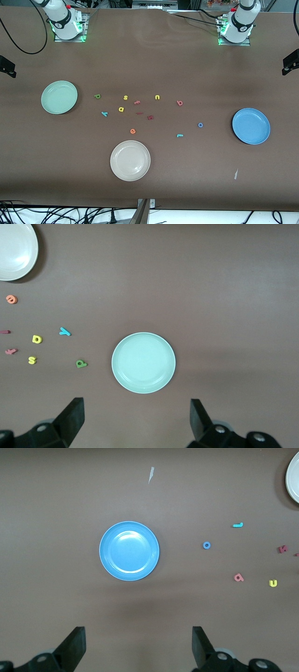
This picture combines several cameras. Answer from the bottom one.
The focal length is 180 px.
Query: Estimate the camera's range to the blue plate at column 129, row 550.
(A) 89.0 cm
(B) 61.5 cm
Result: B
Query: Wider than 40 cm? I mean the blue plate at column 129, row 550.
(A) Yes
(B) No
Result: B
